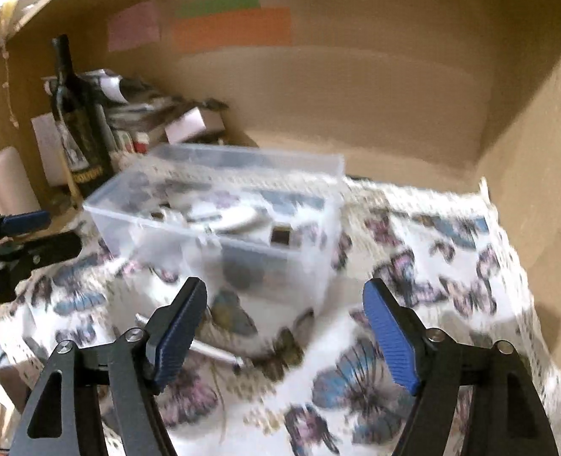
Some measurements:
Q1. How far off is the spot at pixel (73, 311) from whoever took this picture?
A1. 201 millimeters

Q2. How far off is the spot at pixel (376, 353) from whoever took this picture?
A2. 185 millimeters

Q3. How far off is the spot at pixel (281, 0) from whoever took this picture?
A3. 268 millimeters

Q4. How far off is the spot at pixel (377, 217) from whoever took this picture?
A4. 319 millimeters

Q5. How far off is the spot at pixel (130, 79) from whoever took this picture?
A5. 324 millimeters

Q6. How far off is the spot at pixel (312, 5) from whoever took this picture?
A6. 264 millimeters

